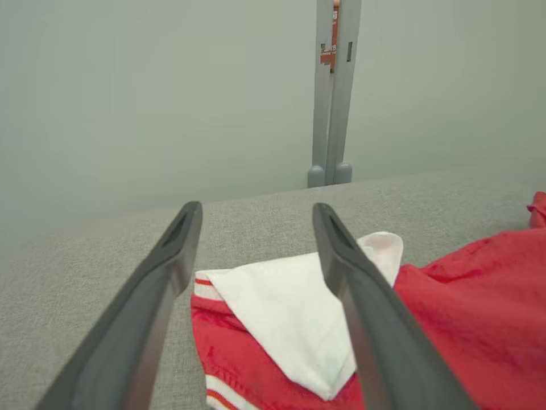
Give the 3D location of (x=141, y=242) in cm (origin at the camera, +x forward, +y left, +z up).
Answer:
(29.3, 14.5, -4.2)

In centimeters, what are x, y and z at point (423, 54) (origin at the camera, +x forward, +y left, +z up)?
(55.4, -29.5, 29.6)

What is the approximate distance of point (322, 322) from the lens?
0.195 metres

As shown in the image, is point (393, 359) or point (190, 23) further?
point (190, 23)

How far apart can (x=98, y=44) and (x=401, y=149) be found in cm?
66.5

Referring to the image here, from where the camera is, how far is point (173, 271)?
0.077 m

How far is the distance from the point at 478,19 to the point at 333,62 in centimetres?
28.6

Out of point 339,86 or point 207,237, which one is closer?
point 207,237

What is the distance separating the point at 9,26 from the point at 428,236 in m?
0.684

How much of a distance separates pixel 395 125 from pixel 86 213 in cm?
74.8

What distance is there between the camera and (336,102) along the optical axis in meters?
0.583

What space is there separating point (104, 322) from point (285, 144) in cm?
58.2

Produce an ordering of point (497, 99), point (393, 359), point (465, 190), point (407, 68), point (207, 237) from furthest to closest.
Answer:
point (497, 99)
point (407, 68)
point (465, 190)
point (207, 237)
point (393, 359)

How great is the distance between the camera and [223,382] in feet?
0.565

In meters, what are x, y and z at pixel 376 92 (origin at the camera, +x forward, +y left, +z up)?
(0.583, -0.212, 0.232)

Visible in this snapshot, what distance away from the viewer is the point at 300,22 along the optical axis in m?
0.483

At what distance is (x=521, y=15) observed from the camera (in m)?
0.541

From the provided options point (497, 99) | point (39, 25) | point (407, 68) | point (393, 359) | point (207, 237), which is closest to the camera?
point (393, 359)

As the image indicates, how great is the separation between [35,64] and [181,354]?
0.558m

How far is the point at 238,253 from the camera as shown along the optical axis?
0.893ft

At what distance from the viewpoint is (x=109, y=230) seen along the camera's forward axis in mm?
322

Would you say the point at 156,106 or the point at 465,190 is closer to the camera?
the point at 465,190

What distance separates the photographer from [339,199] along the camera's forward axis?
1.145 ft
